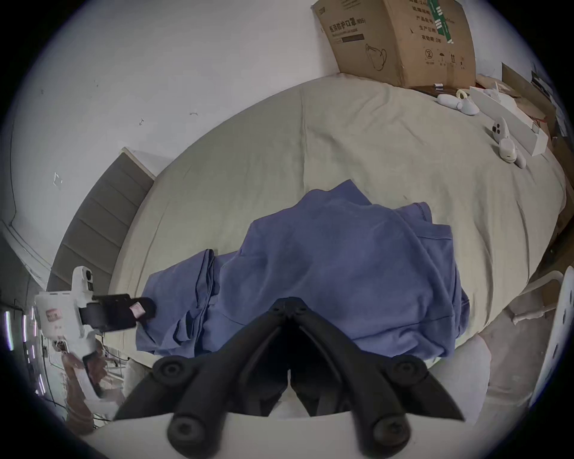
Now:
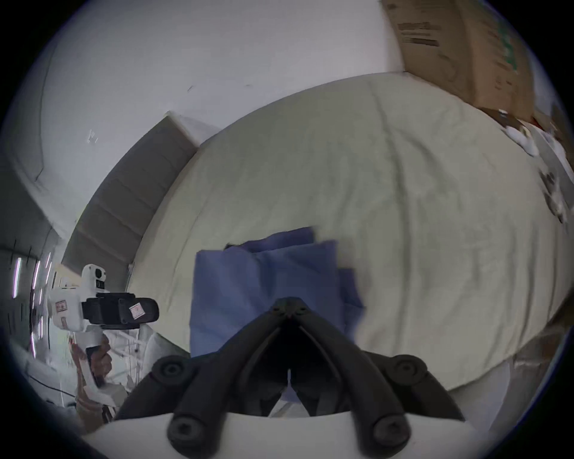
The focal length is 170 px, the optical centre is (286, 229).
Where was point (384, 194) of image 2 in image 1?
[286, 193]
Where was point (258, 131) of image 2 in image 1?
[199, 158]
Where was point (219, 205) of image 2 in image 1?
[165, 232]
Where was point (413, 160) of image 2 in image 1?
[320, 153]
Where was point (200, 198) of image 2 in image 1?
[152, 228]
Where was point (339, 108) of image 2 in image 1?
[266, 122]
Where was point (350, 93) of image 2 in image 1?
[279, 105]
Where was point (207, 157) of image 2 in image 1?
[160, 189]
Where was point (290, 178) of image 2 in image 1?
[215, 197]
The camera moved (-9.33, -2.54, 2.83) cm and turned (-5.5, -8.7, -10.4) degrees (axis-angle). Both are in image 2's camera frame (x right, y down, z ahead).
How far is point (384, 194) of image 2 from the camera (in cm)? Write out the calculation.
In image 1: (286, 193)
Lens distortion: too large to triangulate
Depth ≈ 22.4 cm
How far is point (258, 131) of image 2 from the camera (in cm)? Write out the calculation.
In image 1: (199, 158)
Lens distortion: too large to triangulate
Depth ≈ 58.6 cm
